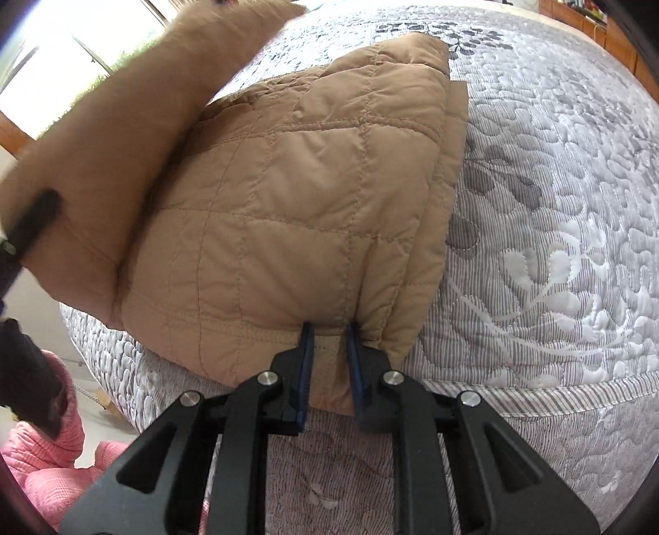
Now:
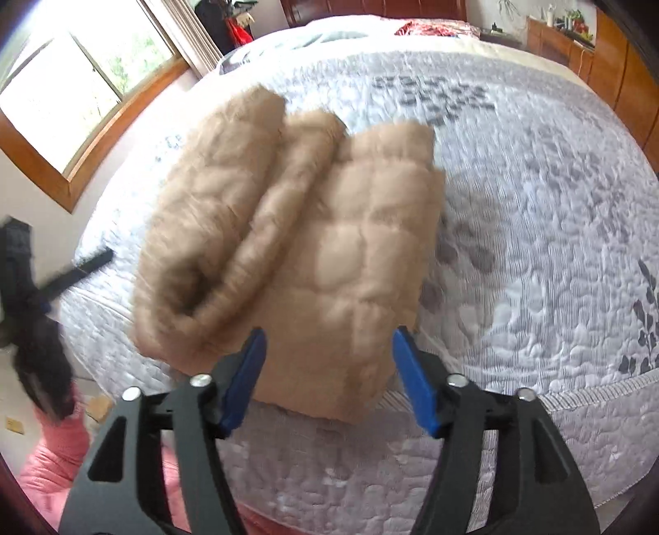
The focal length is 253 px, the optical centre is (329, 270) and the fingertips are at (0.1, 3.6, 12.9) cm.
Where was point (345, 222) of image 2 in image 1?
[335, 126]
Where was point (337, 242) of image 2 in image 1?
[323, 153]
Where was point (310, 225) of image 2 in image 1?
[287, 137]
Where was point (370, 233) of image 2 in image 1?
[371, 137]
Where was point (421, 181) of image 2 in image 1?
[438, 82]
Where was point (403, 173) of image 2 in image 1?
[411, 73]
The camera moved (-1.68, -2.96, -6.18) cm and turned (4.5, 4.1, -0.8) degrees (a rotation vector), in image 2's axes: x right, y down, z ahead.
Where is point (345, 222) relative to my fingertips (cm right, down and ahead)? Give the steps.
Same point in image 1: (335, 126)
Lens distortion: too large to triangulate
Estimated depth ≈ 18.4 cm
Right of the camera = (x − centre x) × depth ÷ focal length = (345 − 329) × 18.4 ÷ 253 = 1.2 cm
Down from the camera = (y − centre y) × depth ÷ focal length = (222 − 270) × 18.4 ÷ 253 = -3.5 cm
From the fingertips = (right, down, depth) − fingertips = (1.2, -3.5, 18.4) − (0.1, 3.6, 12.9) = (1.1, -7.1, 5.5) cm
Between the fingers? no
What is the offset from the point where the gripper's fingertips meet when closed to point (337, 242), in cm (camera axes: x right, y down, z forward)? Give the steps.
Same point in image 1: (323, 153)
Lens distortion: too large to triangulate
Estimated depth ≈ 18.2 cm
Right of the camera = (x − centre x) × depth ÷ focal length = (337 − 329) × 18.2 ÷ 253 = 0.6 cm
Down from the camera = (y − centre y) × depth ÷ focal length = (242 − 270) × 18.2 ÷ 253 = -2.0 cm
From the fingertips = (right, down, depth) − fingertips = (0.6, -2.0, 18.2) − (0.1, 3.6, 12.9) = (0.5, -5.6, 5.3) cm
Between the fingers? no
